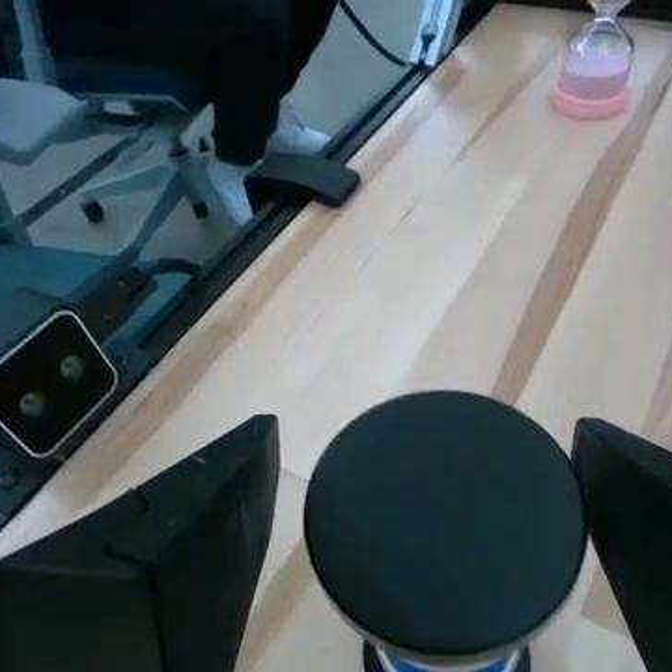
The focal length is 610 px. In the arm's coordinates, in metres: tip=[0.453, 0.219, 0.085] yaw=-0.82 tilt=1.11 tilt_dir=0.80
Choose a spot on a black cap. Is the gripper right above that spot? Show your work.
Black cap: pixel (447, 527)
Spot straight below the gripper: (429, 441)
Gap right in the image ~ 0.001 m
Gap up in the image ~ -0.020 m
Image right, in the arm's axes = (cos(yaw), sin(yaw)) = (cos(-0.82), sin(-0.82)) = (0.682, -0.731)
Image up, in the arm's axes = (-sin(yaw), cos(yaw)) = (0.731, 0.682)
Move = gap right * image right + gap up * image up = 0.001 * (0.682, -0.731) + (-0.020) * (0.731, 0.682) = (-0.014, -0.014) m
Goal = tip + move = (0.453, 0.219) + (-0.014, -0.014) = (0.439, 0.205) m
Length of the move = sqrt((-0.014)**2 + (-0.014)**2) = 0.01980 m
Lined up (within 0.02 m)? 0.01980 < 0.02, so yes
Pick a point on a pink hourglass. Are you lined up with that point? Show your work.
Pink hourglass: pixel (596, 60)
Spot straight below the gripper: (429, 441)
Gap right in the image ~ 0.108 m
Gap up in the image ~ 0.277 m
Image right, in the arm's axes = (cos(yaw), sin(yaw)) = (cos(-0.82), sin(-0.82)) = (0.682, -0.731)
Image up, in the arm's axes = (-sin(yaw), cos(yaw)) = (0.731, 0.682)
Move = gap right * image right + gap up * image up = 0.108 * (0.682, -0.731) + 0.277 * (0.731, 0.682) = (0.276, 0.110) m
Goal = tip + move = (0.453, 0.219) + (0.276, 0.110) = (0.729, 0.329) m
Length of the move = sqrt(0.276**2 + 0.110**2) = 0.297 m
Lined up (within 0.02 m)? 0.297 >= 0.02, so no
